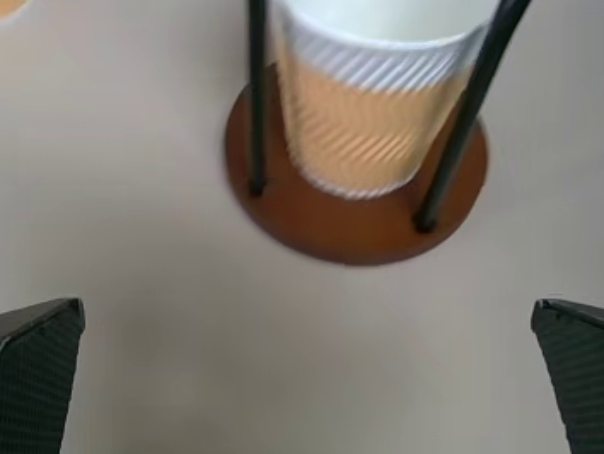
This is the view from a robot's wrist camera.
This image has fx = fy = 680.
Q1. What's the distance to the surface at (265, 446) from the camera position, in centimeters? Number only.
A1. 22.5

Q2. Estimate, in the real 3D scene, the distance from the surface at (0, 127) to the surface at (389, 328). In centimeters, please. Number only.
A2. 18.6

Q3. In this picture, how far from the camera is the surface at (562, 391), in centimeters? Number only.
A3. 10.0

